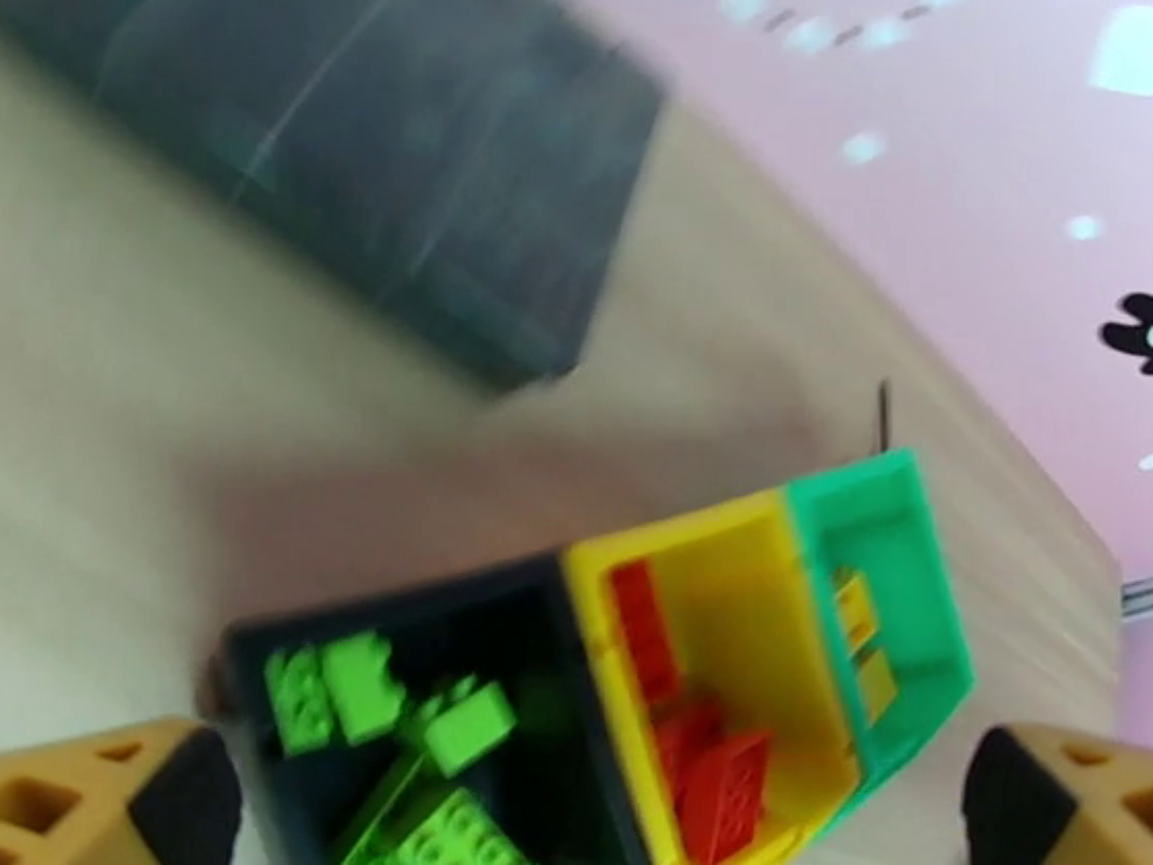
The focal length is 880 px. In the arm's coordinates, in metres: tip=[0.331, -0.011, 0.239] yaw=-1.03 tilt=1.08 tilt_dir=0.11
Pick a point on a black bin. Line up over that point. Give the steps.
Black bin: pixel (381, 625)
Going straight down, the gripper lands at: (183, 726)
Error right in the picture ≈ 0.042 m
Error up in the picture ≈ 0.039 m
Picture right, in the arm's axes = (cos(yaw), sin(yaw)) = (cos(-1.03), sin(-1.03)) = (0.515, -0.857)
Picture up, in the arm's axes = (-sin(yaw), cos(yaw)) = (0.857, 0.515)
Move = error right * picture right + error up * picture up = 0.042 * (0.515, -0.857) + 0.039 * (0.857, 0.515) = (0.055, -0.016) m
Target = tip + move = (0.331, -0.011) + (0.055, -0.016) = (0.386, -0.027) m
Distance to move = sqrt(0.055^2 + (-0.016)^2) = 0.057 m
Lined up before moving (within 0.02 m)? 0.057 >= 0.02, so no
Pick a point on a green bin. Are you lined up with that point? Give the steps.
Green bin: pixel (868, 489)
Going straight down, the gripper lands at: (183, 726)
Error right in the picture ≈ 0.302 m
Error up in the picture ≈ 0.129 m
Picture right, in the arm's axes = (cos(yaw), sin(yaw)) = (cos(-1.03), sin(-1.03)) = (0.515, -0.857)
Picture up, in the arm's axes = (-sin(yaw), cos(yaw)) = (0.857, 0.515)
Move = error right * picture right + error up * picture up = 0.302 * (0.515, -0.857) + 0.129 * (0.857, 0.515) = (0.266, -0.192) m
Target = tip + move = (0.331, -0.011) + (0.266, -0.192) = (0.597, -0.203) m
Distance to move = sqrt(0.266^2 + (-0.192)^2) = 0.328 m
Lined up (within 0.02 m)? 0.328 >= 0.02, so no
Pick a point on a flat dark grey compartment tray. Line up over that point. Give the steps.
Flat dark grey compartment tray: pixel (317, 127)
Going straight down, the gripper lands at: (183, 726)
Error right in the picture ≈ 0.002 m
Error up in the picture ≈ 0.216 m
Picture right, in the arm's axes = (cos(yaw), sin(yaw)) = (cos(-1.03), sin(-1.03)) = (0.515, -0.857)
Picture up, in the arm's axes = (-sin(yaw), cos(yaw)) = (0.857, 0.515)
Move = error right * picture right + error up * picture up = 0.002 * (0.515, -0.857) + 0.216 * (0.857, 0.515) = (0.186, 0.110) m
Target = tip + move = (0.331, -0.011) + (0.186, 0.110) = (0.517, 0.099) m
Distance to move = sqrt(0.186^2 + 0.110^2) = 0.216 m
Lined up before moving (within 0.02 m)? 0.216 >= 0.02, so no
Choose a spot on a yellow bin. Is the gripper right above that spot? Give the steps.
Yellow bin: pixel (731, 599)
Going straight down, the gripper lands at: (183, 726)
Error right in the picture ≈ 0.228 m
Error up in the picture ≈ 0.072 m
Picture right, in the arm's axes = (cos(yaw), sin(yaw)) = (cos(-1.03), sin(-1.03)) = (0.515, -0.857)
Picture up, in the arm's axes = (-sin(yaw), cos(yaw)) = (0.857, 0.515)
Move = error right * picture right + error up * picture up = 0.228 * (0.515, -0.857) + 0.072 * (0.857, 0.515) = (0.179, -0.158) m
Target = tip + move = (0.331, -0.011) + (0.179, -0.158) = (0.510, -0.169) m
Distance to move = sqrt(0.179^2 + (-0.158)^2) = 0.239 m
Lined up (within 0.02 m)? 0.239 >= 0.02, so no
